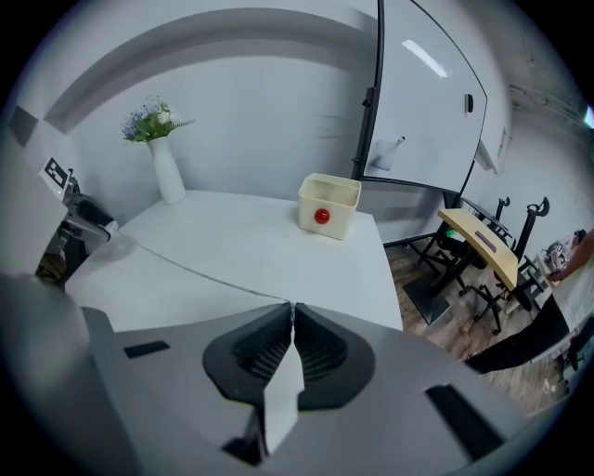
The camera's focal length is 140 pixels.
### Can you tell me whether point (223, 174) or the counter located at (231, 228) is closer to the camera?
the counter located at (231, 228)

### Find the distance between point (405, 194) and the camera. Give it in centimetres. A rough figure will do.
100 centimetres

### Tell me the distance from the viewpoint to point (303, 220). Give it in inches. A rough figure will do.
12 inches

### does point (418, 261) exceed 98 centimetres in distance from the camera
yes

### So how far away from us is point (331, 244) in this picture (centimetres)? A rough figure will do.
29 centimetres

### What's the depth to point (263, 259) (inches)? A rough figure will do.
10 inches

